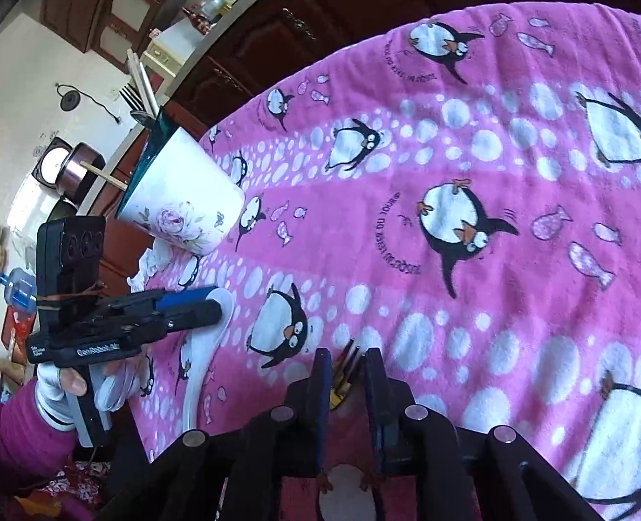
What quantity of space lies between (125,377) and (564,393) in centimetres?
33.4

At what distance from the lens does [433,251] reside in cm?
12.5

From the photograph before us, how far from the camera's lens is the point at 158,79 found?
1173 millimetres

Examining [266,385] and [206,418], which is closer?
[266,385]

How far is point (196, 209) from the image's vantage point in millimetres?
262

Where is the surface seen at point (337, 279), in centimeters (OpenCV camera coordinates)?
(0.9, 1.0, 15.5)

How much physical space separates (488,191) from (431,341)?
7.7 cm

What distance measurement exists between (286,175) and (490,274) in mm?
206

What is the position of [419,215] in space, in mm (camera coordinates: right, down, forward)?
(50, -24, 141)

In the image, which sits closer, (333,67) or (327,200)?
(327,200)

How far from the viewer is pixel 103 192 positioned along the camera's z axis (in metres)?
0.925

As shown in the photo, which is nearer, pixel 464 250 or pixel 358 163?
pixel 464 250

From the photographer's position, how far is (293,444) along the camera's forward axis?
0.068m

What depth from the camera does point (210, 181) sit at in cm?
27.1

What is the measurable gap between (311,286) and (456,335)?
0.290ft

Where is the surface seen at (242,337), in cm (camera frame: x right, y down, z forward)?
(-5.3, 5.1, 18.4)

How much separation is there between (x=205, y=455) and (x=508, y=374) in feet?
0.324

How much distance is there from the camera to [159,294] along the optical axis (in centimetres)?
23.4

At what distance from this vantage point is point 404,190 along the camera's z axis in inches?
6.14

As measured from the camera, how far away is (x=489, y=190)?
0.389 ft

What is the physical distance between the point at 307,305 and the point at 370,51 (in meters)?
0.204

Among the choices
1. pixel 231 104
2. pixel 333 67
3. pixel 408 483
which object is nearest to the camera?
pixel 408 483

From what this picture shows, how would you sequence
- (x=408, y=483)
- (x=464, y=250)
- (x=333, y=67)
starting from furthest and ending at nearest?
(x=333, y=67) > (x=464, y=250) > (x=408, y=483)
